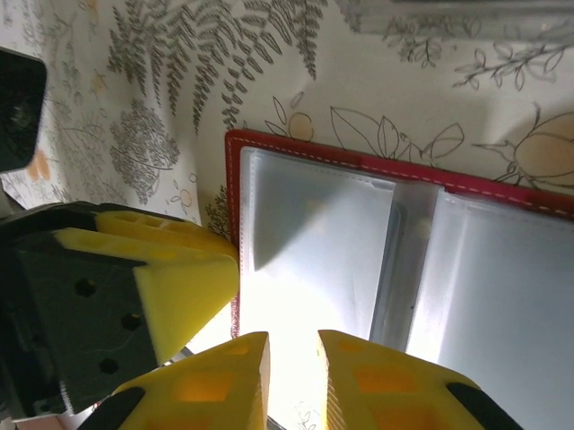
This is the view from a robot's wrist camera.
What's the camera's distance to the surface at [186, 41], in centimetres? Round it.
Answer:
14 cm
Hey, which is nearer the camera, the surface at [477, 163] or the surface at [252, 18]?
Answer:
the surface at [477, 163]
How far does the camera sit from the surface at [103, 362], in centimetres? Round it.
Answer:
11 cm
Taking 5 cm as the threshold, is the surface at [421, 114] beyond it from the camera? True or false?
Answer:
true
How far off is the surface at [535, 176] from whoever took this picture, in centimetres? Round it.
Answer:
8 cm
How far do you reckon the surface at [252, 18] is from the surface at [138, 104], in centimetres? Round it.
Answer:
9 cm
How far is the surface at [138, 104] from where the picture was taken, in centimetres? Round it.
Answer:
18 cm
